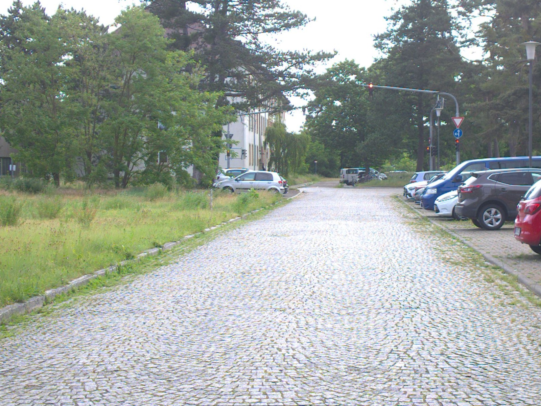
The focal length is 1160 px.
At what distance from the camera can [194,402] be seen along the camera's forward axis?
25.1 ft

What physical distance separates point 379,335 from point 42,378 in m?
3.24

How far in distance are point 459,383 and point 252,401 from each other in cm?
162

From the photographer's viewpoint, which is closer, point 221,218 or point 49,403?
point 49,403

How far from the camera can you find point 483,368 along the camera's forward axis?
29.1ft

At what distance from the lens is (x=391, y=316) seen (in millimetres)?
12061

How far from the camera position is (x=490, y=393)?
25.9 ft

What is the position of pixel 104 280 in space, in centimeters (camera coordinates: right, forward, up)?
(-237, 1649, -110)

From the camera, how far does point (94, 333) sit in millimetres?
11026

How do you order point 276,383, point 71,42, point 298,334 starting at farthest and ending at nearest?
1. point 71,42
2. point 298,334
3. point 276,383

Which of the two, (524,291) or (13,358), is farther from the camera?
(524,291)

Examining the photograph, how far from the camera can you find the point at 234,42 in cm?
7850

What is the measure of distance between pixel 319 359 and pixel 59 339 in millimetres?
2759

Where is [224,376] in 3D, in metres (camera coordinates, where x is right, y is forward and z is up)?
(-0.34, 8.52, -1.27)

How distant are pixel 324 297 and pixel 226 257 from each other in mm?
6821

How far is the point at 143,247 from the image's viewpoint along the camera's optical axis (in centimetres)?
2054

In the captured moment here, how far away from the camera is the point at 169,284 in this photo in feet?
51.9

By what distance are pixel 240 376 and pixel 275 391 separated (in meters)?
0.55

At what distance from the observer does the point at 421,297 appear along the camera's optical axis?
532 inches

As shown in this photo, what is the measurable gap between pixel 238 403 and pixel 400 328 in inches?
146

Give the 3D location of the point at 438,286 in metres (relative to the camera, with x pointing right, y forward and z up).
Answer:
(2.17, 14.96, -1.07)

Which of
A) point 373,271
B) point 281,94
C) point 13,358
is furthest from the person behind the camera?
point 281,94

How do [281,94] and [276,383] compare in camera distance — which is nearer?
[276,383]
